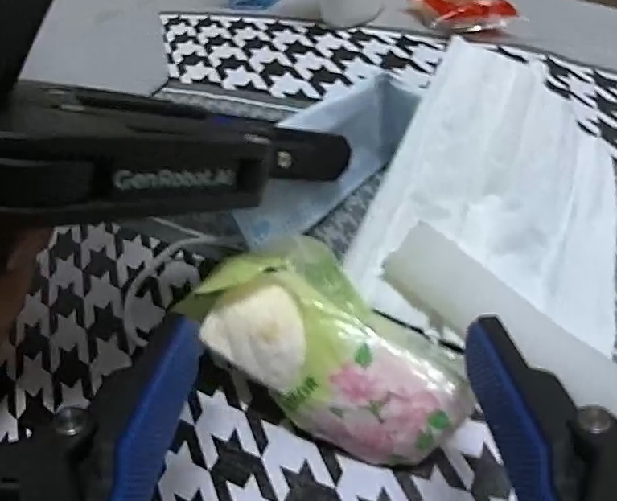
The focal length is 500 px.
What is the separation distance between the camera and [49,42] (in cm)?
21.8

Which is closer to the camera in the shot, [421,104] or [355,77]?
[421,104]

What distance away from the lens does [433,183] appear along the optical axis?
0.182m

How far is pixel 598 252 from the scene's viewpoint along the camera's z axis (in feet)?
0.577

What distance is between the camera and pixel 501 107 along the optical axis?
182 mm

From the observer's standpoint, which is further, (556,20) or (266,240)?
(556,20)

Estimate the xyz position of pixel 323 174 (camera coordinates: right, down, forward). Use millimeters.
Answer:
(6, -28, 181)

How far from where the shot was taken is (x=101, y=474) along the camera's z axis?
0.228 ft

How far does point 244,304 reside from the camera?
134 mm

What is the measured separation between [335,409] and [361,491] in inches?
1.23

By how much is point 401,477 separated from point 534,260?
9.7 cm

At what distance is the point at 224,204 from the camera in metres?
0.125

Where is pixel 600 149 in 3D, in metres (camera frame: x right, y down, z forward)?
(0.139, -0.045, 0.201)

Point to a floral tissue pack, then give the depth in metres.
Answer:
[354, 355], 0.123 metres

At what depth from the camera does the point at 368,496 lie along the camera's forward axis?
5.15 inches

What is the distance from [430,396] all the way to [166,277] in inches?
4.76

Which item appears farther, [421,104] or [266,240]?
[421,104]

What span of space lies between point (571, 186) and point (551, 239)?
1.10 inches
